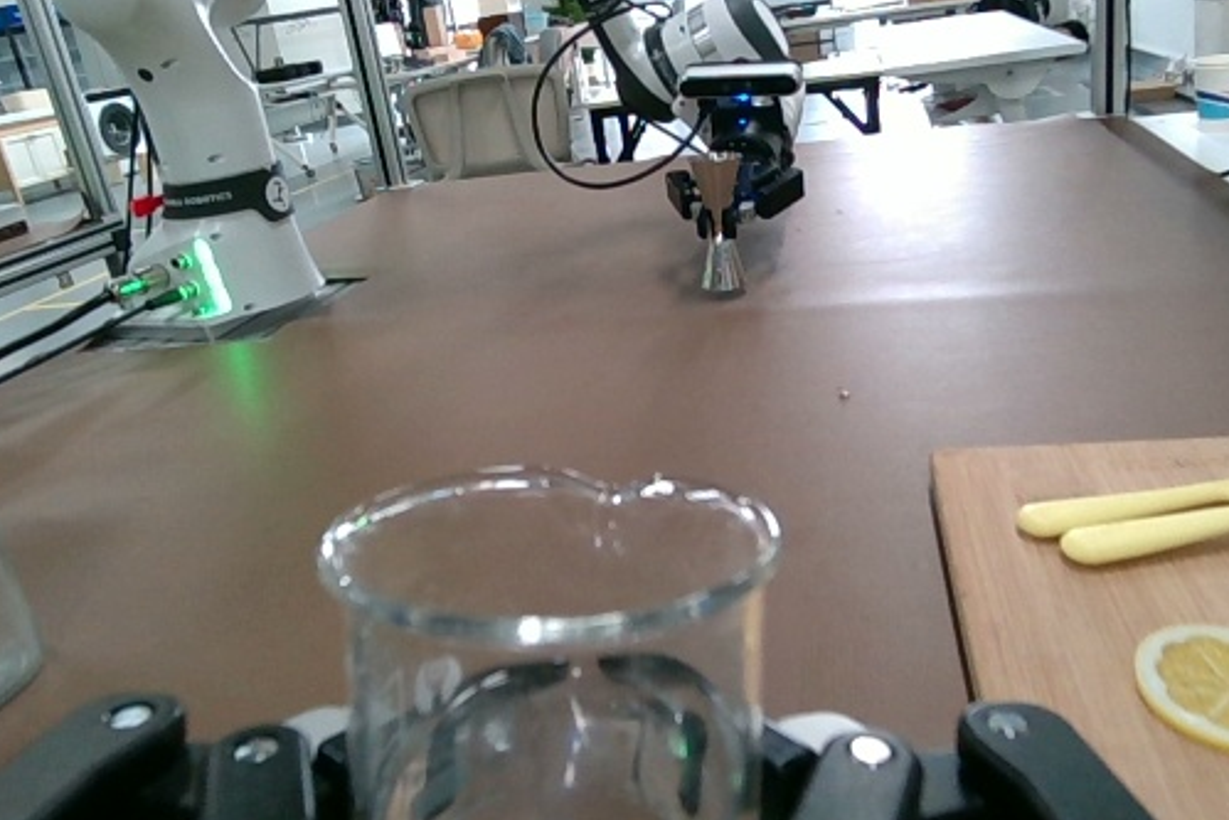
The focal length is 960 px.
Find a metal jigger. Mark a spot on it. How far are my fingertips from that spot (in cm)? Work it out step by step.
Where the fingertips would meet: pixel (596, 661), depth: about 16.4 cm
Metal jigger: pixel (715, 173), depth: about 83.2 cm
Forward = object depth - fingertip depth = 83.2 - 16.4 = 66.8 cm
Right of the fingertips: about 6.0 cm
Down from the fingertips: about -18.2 cm
Distance = sqrt(forward^2 + right^2 + down^2) = sqrt(66.8^2 + 6.0^2 + (-18.2)^2) = 69.5 cm
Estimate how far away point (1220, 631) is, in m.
0.346
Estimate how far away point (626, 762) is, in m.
0.107
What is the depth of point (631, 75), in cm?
100.8
